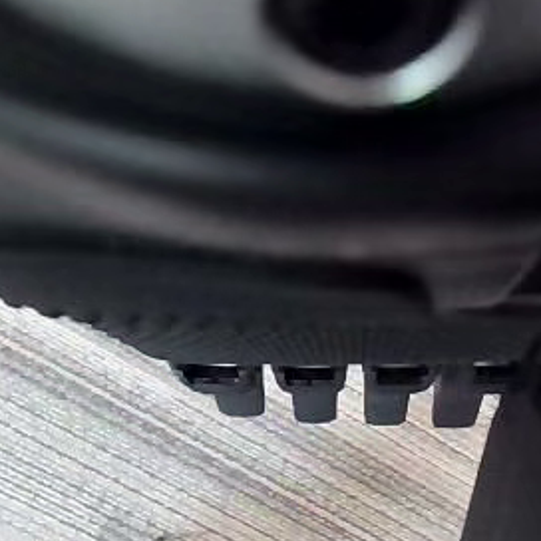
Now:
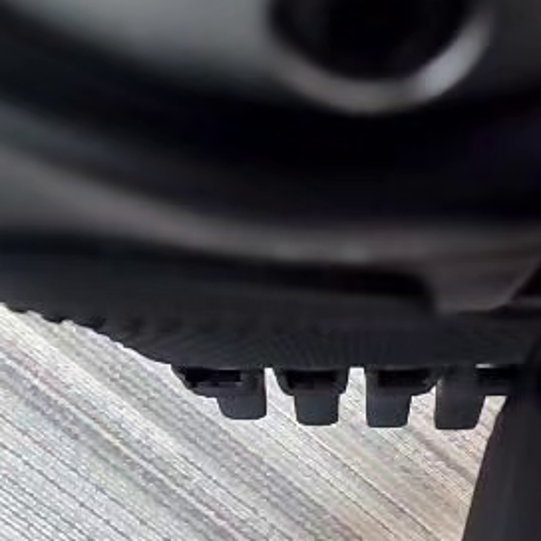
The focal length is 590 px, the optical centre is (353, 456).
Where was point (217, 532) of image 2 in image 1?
[231, 474]
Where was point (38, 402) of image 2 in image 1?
[14, 364]
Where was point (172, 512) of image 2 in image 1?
[180, 460]
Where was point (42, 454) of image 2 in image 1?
[32, 419]
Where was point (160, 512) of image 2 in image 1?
[168, 462]
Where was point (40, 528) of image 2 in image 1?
[47, 496]
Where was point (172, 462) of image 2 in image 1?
[169, 408]
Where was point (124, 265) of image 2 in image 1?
on the gripper
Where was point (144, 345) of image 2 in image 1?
on the gripper
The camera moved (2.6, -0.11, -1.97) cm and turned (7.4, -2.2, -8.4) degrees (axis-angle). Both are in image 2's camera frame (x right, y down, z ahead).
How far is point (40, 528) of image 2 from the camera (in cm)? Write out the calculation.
Same point in image 1: (47, 496)
Lens distortion: small
With the camera's turn undone = (47, 496) rotated by (-7.4, 2.2, 8.4) degrees = (64, 528)
Shift in x = 64 − 40 = 24 px
Pixels from centre = 64 − 353 = -289 px
Depth = (focal length × move right − pixels from centre × move ahead) ÷ shift = (590 × 2.6 − (-289) × (-1.97)) ÷ 24 = (1534 − 569.33) ÷ 24 = 964.67 ÷ 24 = 40.2 cm
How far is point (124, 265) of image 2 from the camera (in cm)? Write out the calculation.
Same point in image 1: it moves with the camera, so can't triangulate
Depth ≈ 4.9 cm
